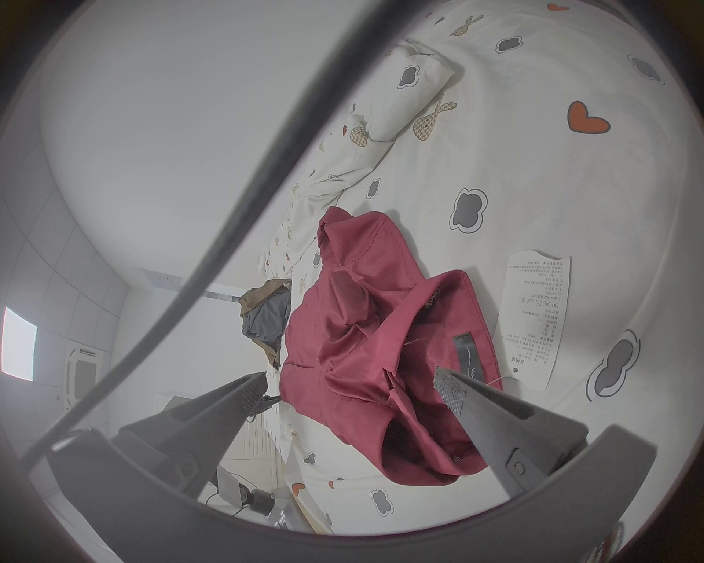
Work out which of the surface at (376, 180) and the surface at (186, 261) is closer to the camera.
the surface at (376, 180)

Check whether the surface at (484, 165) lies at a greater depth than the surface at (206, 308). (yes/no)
no

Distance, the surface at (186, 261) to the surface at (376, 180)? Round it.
235 cm

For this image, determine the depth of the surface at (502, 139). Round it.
12 cm

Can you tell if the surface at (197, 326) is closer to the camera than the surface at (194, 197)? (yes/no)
no

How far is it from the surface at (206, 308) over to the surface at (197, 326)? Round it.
39 cm

